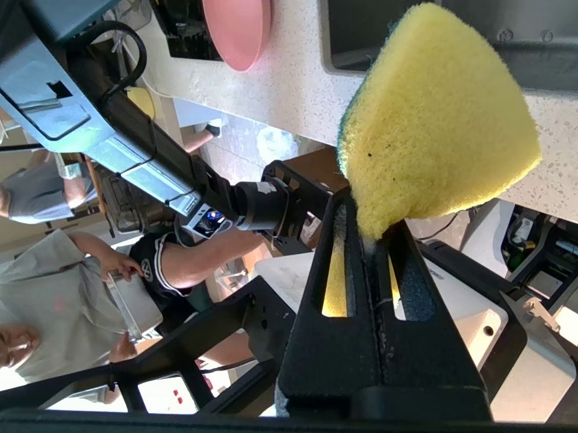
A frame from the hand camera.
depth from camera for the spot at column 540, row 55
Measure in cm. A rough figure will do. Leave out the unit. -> 41
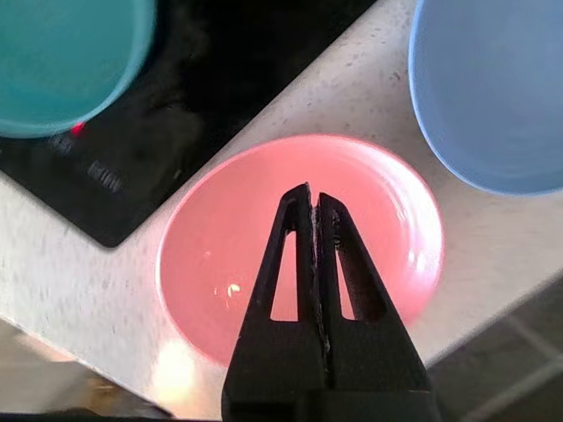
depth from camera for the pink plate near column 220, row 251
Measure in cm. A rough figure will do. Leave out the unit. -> 29
